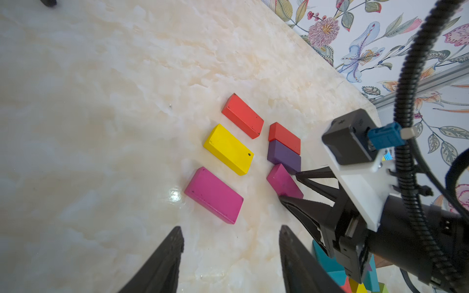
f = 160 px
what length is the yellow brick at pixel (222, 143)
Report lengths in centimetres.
6.2 cm
